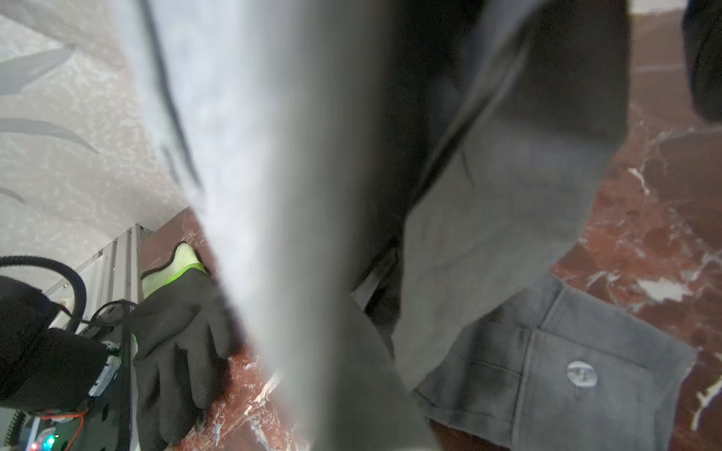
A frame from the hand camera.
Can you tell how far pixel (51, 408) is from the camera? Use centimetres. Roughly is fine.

23 centimetres

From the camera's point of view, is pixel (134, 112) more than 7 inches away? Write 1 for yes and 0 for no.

1

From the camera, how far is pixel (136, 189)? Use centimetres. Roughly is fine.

49 centimetres

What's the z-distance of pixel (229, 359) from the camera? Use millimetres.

230 millimetres

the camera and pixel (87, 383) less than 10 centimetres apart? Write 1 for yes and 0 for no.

0

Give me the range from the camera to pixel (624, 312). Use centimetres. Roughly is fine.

16 centimetres

